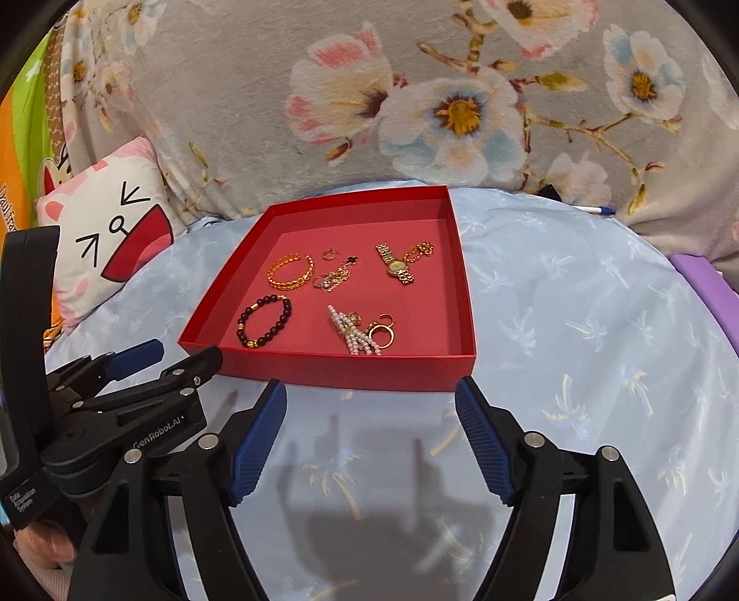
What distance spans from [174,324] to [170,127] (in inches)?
16.66

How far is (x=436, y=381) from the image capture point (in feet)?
0.624

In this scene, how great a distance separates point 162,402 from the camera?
9.0 cm

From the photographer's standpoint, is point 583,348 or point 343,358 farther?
point 583,348

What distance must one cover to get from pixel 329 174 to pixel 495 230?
0.966 ft

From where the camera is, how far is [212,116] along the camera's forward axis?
0.365 m

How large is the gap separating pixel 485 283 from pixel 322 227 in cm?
23.2

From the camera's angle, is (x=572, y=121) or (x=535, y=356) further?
(x=572, y=121)

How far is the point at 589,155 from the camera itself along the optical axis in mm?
292

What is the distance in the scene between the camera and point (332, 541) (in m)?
0.130

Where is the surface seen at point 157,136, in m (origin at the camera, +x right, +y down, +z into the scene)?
(-0.481, -0.392, 0.414)

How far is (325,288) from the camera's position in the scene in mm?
299

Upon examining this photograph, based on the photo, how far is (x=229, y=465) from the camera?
0.204 ft

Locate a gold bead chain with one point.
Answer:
[419, 251]

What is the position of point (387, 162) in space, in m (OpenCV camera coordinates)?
(0.027, -0.239, 0.418)

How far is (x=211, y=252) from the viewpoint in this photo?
16.41 inches

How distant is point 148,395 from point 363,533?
140mm
